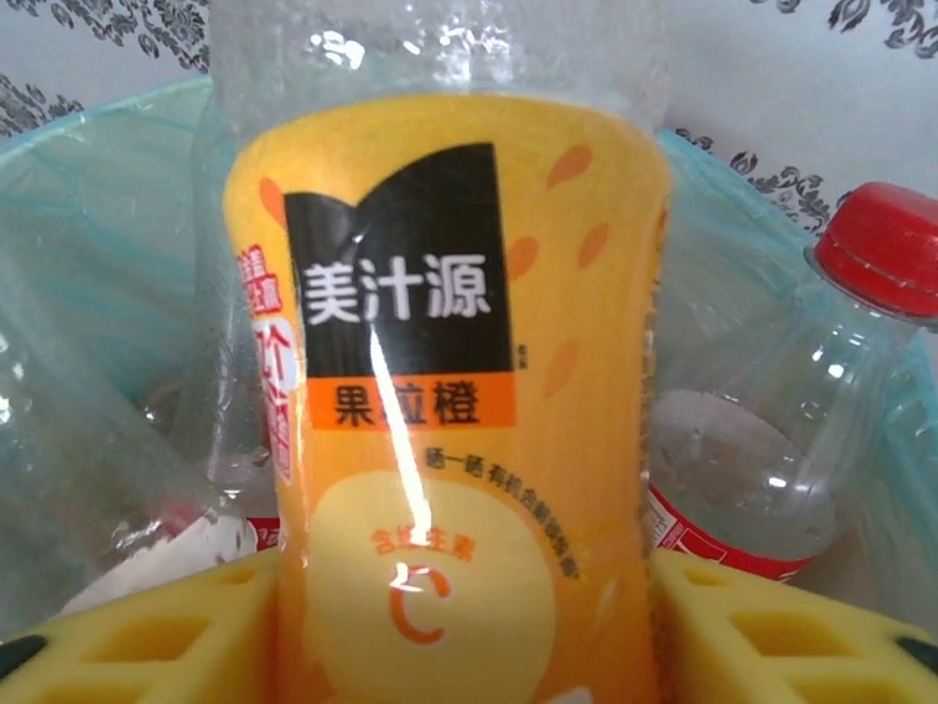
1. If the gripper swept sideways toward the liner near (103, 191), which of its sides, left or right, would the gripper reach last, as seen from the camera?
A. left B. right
A. left
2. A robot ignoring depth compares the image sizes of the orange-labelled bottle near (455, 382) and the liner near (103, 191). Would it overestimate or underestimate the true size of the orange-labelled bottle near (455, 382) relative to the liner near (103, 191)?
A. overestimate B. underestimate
A. overestimate
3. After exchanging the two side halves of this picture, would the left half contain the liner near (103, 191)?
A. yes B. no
B. no
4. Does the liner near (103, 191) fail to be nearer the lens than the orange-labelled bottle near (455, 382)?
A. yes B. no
A. yes
